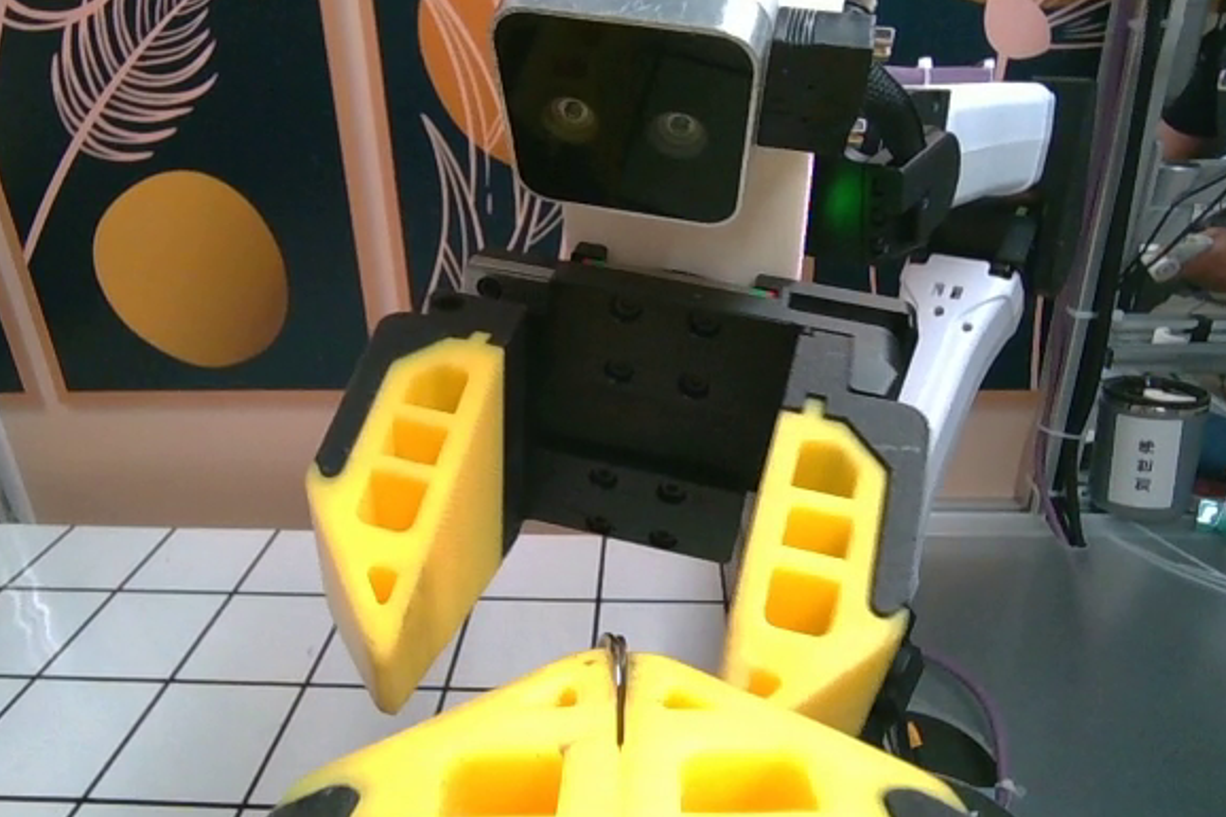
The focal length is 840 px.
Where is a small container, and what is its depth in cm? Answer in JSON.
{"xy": [1152, 419], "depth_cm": 68.8}
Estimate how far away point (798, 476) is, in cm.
14.7
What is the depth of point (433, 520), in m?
0.137
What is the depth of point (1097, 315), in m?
0.672
